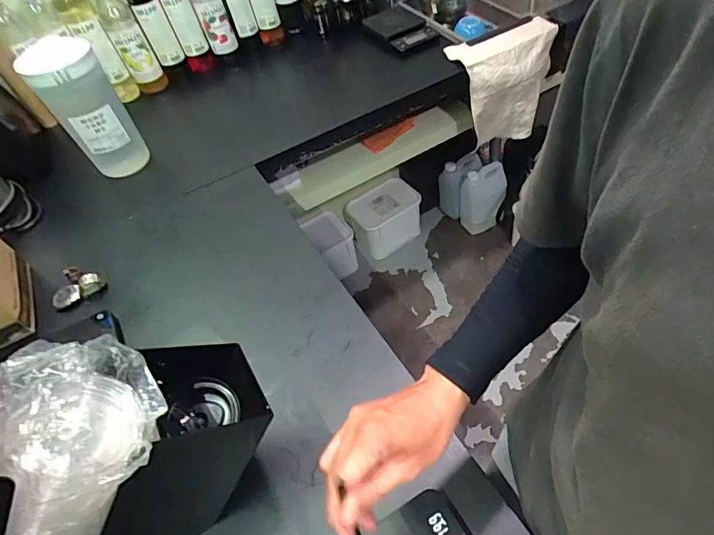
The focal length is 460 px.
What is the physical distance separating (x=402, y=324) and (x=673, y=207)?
1.517 meters

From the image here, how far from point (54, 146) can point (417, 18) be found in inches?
36.64

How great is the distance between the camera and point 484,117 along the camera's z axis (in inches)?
46.58

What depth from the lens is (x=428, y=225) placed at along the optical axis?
2.042 meters

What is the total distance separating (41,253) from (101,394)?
0.565 m

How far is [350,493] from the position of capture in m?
0.344

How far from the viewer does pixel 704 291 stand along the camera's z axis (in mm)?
183

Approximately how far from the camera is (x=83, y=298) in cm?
78.0

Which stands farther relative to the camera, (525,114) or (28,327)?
(525,114)

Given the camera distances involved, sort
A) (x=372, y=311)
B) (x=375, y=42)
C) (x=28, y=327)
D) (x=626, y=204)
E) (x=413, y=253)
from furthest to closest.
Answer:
(x=413, y=253) > (x=372, y=311) > (x=375, y=42) > (x=28, y=327) > (x=626, y=204)

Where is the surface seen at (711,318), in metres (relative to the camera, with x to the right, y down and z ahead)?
(0.152, 0.022, 0.182)

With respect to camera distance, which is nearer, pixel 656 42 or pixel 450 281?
pixel 656 42

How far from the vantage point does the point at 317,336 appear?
671 mm

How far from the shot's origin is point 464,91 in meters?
1.209

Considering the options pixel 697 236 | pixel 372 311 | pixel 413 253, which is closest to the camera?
pixel 697 236

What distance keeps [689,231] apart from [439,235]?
182.3cm

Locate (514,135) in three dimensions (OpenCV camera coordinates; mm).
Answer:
(462, -388, 1296)

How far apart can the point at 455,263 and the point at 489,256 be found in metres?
0.150

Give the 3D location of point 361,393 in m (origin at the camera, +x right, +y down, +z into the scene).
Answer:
(0.008, 0.169, 0.614)

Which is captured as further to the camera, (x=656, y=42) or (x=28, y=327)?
(x=28, y=327)

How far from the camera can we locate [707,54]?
175 mm

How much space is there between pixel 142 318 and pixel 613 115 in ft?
2.343

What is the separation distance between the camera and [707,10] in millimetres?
172
